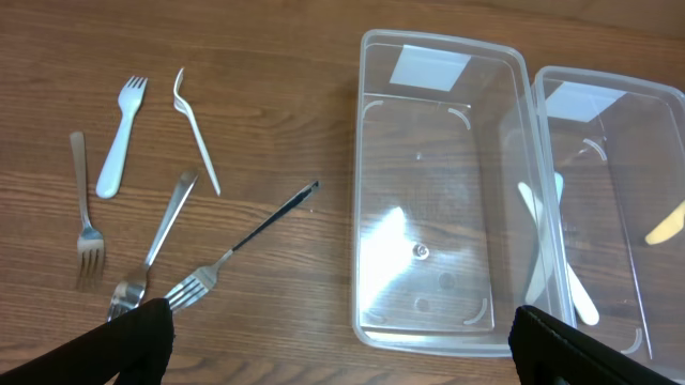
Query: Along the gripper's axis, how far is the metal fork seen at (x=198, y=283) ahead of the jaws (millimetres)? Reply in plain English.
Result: The forward offset of the metal fork seen at (x=198, y=283) from the gripper's fingertips along the approach axis is 203 mm.
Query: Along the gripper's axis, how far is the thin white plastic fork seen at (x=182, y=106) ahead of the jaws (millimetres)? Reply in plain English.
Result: The forward offset of the thin white plastic fork seen at (x=182, y=106) from the gripper's fingertips along the approach axis is 348 mm.
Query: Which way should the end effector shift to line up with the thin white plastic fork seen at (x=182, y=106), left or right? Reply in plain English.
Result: The side of the gripper that the thin white plastic fork seen at (x=182, y=106) is on is the left.
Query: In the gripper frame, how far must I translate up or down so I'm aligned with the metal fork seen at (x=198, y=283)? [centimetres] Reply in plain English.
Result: The up/down move of the end effector in its own frame that lines it up with the metal fork seen at (x=198, y=283) is 16.4 cm down.
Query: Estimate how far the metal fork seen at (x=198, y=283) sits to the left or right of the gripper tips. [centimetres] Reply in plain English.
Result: The left/right displacement of the metal fork seen at (x=198, y=283) relative to the tool tip is 14.7 cm left.
